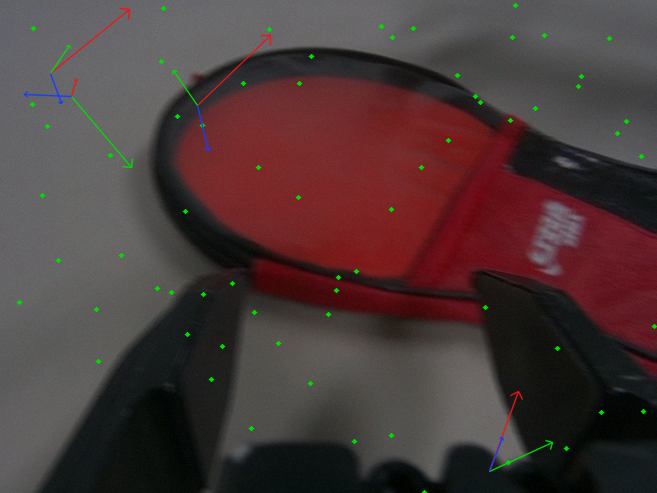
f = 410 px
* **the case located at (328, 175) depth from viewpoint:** 18.6 cm.
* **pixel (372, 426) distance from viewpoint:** 12.6 cm.
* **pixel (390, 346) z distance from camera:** 14.8 cm.
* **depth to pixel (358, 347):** 14.6 cm.
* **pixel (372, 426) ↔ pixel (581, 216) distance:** 11.8 cm.
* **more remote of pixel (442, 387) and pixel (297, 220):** Pixel (297, 220).
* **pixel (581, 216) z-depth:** 16.2 cm.
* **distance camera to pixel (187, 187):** 16.5 cm.
